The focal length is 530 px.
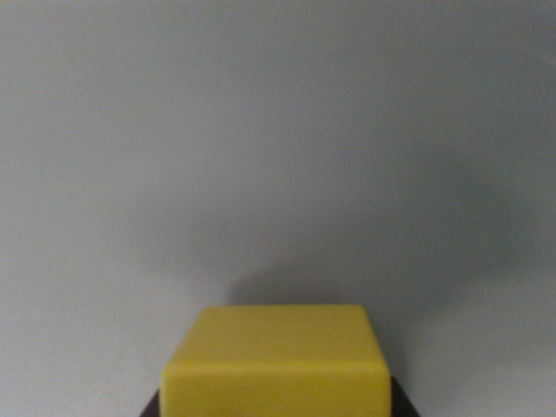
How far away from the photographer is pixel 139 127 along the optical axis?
14.4 centimetres

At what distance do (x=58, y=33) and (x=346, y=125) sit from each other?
0.264 feet

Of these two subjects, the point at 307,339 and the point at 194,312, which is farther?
the point at 194,312

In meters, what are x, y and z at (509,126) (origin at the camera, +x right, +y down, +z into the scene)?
(0.058, -0.022, 0.137)

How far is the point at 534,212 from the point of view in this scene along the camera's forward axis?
0.14 metres

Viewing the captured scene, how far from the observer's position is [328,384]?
0.10m

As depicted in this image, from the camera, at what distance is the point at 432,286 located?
0.464 feet

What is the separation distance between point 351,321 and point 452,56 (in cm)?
7.2

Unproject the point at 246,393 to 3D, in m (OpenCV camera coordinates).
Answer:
(-0.007, 0.035, 0.103)

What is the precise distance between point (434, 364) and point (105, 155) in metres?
0.10

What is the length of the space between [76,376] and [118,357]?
0.01 m

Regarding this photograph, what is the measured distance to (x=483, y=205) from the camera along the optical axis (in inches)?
5.47

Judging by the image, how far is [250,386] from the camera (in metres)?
0.10

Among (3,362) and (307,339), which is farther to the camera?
(3,362)

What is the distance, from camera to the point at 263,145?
0.14 meters

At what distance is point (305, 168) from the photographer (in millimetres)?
141

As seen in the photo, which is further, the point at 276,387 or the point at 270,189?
the point at 270,189
